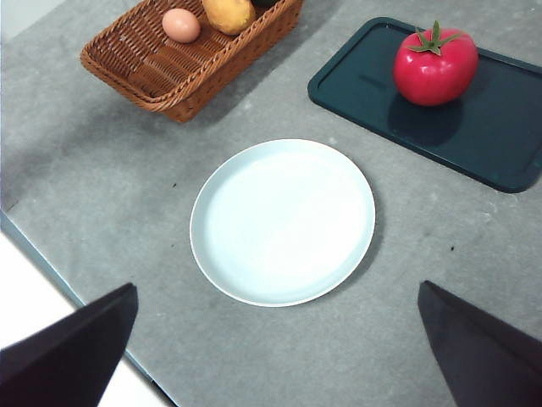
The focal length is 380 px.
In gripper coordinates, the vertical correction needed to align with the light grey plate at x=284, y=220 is 3.4 inches down.
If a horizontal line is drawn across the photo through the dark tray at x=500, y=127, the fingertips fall below it.
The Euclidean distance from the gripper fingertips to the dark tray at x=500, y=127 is 14.6 inches.
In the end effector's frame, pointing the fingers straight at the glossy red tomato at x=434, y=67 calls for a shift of 6.0 inches to the right and 2.3 inches up.
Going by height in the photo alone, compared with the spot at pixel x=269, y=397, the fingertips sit higher.
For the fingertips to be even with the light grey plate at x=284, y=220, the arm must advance 10.0 inches.
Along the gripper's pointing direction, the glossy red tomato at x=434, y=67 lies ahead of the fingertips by 11.5 inches.
